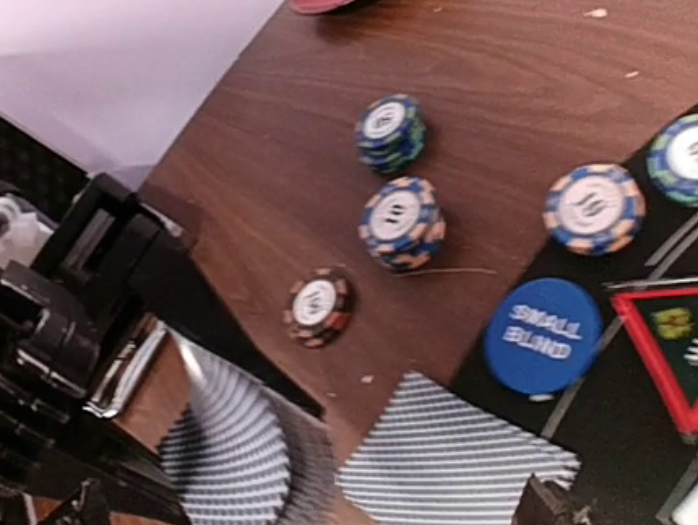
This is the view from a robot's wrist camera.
Question: I'd like the distance from the camera to the point at (104,216). In meters, please. Reply in plain English.
Answer: The z-distance from the camera to the point at (104,216) is 0.156 m.

Question: Please compute the straight-line distance between the point at (507,207) and the point at (333,416). In meters, please. Reply in plain English.
Answer: Going straight from the point at (507,207) to the point at (333,416) covers 0.131 m.

Question: Am I right that the point at (565,517) is closer to the camera than the point at (596,202), or not? (yes/no)
Answer: Yes

Question: What's the depth of the point at (333,416) in this frame? In meters, please. Reply in plain English.
Answer: Measured from the camera, the point at (333,416) is 0.262 m away.

Question: Of the point at (442,195) and the point at (641,127), which is a longer way from the camera? Reply in plain English.
Answer: Seen from the camera, of the point at (442,195) and the point at (641,127) the further one is the point at (442,195).

Question: Tell me the distance from the viewpoint to the point at (507,207). In meters, please. Reply in plain English.
Answer: Seen from the camera, the point at (507,207) lies at a depth of 0.257 m.

